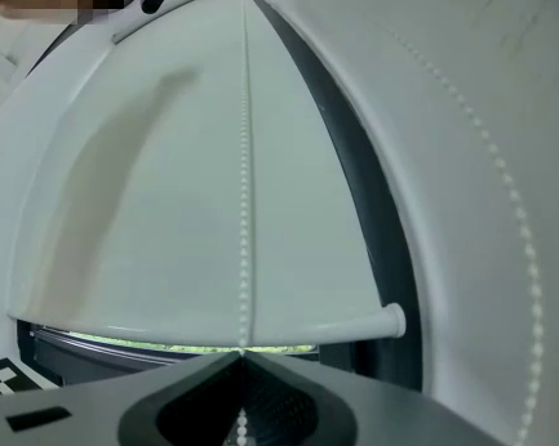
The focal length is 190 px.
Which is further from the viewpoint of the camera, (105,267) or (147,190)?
(147,190)

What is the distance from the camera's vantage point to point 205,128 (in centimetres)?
20.1

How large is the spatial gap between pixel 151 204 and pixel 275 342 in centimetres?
16.3

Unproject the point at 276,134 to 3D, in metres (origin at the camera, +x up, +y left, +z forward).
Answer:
(0.091, 0.001, 0.198)

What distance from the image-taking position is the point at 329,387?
5.9cm

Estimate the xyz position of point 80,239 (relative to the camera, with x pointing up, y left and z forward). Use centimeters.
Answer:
(-0.9, 20.8, 14.3)

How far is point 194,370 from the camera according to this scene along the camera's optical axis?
0.07 meters

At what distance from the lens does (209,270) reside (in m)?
0.14

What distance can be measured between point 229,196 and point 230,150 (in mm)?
55

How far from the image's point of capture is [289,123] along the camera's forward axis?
0.20 m

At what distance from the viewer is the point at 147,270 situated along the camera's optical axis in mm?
135

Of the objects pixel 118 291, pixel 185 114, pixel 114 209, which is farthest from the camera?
pixel 185 114

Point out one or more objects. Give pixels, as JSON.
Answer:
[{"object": "chain", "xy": [244, 186]}]

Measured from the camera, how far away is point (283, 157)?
18.6 cm

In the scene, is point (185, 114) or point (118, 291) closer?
point (118, 291)

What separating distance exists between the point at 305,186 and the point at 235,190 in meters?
0.06

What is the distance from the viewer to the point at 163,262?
139mm

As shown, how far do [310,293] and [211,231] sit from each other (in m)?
0.09
